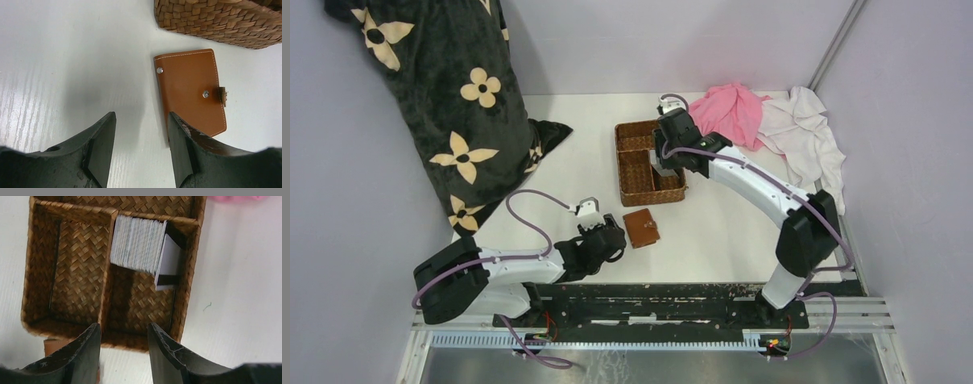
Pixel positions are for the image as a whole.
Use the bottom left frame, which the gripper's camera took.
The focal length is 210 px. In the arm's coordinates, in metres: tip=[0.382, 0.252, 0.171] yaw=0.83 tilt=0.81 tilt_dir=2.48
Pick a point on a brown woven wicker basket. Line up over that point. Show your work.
Brown woven wicker basket: pixel (29, 284)
Spot straight below the gripper: (133, 306)
Gap right in the picture ≈ -0.119 m
Gap up in the picture ≈ 0.032 m
Picture right, in the arm's axes = (cos(yaw), sin(yaw)) = (cos(0.83), sin(0.83)) = (0.675, 0.738)
Picture up, in the arm's axes = (-sin(yaw), cos(yaw)) = (-0.738, 0.675)
Move = gap right × picture right + gap up × picture up = -0.119 × (0.675, 0.738) + 0.032 × (-0.738, 0.675) = (-0.104, -0.066) m
New position = tip + move = (0.382, 0.252) + (-0.104, -0.066) = (0.278, 0.186) m
Distance to move = √((-0.104)² + (-0.066)²) = 0.123 m
Lined up already (within 0.02 m)? 0.123 ≥ 0.02, so no
